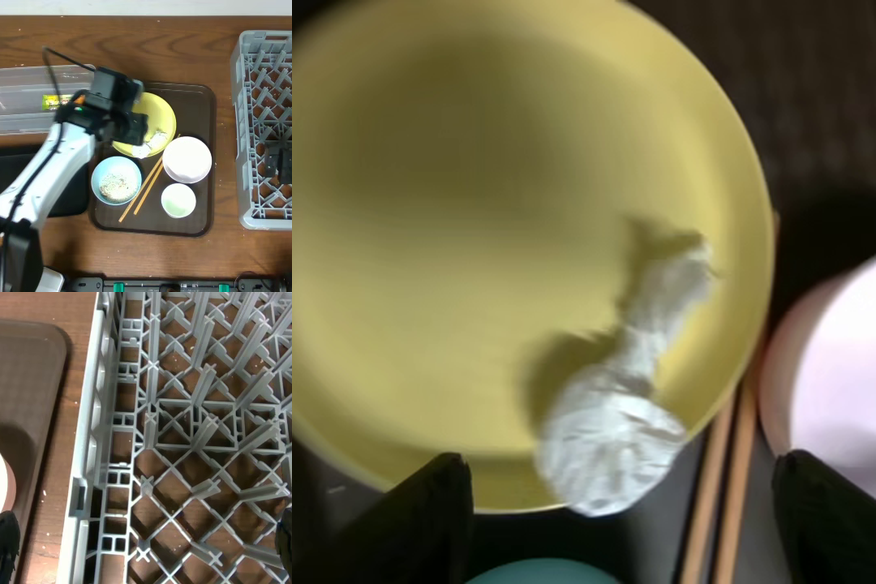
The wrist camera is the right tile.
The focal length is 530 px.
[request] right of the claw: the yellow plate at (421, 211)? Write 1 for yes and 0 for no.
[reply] 0
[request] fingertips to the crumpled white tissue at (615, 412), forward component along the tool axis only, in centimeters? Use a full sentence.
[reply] To be level with the crumpled white tissue at (615, 412), the gripper must still advance 7.2 cm.
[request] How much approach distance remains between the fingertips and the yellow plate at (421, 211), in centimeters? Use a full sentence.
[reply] Moving straight along its axis, the tool tip reaches the level of the yellow plate at (421, 211) after 11.5 cm.
